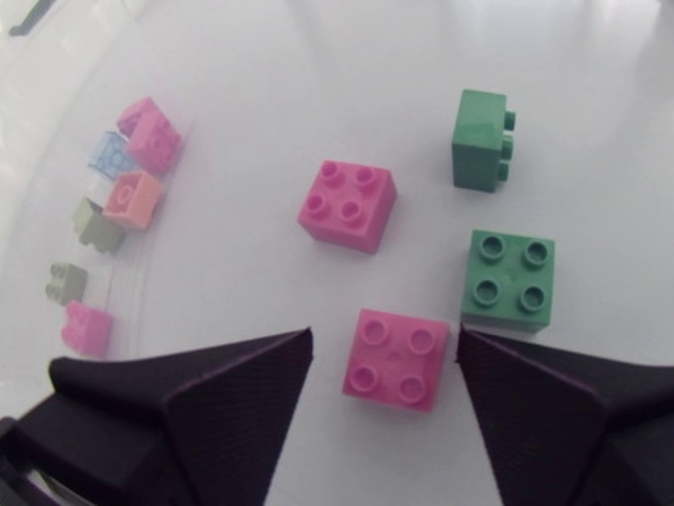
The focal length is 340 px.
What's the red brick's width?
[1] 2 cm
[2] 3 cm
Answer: 2
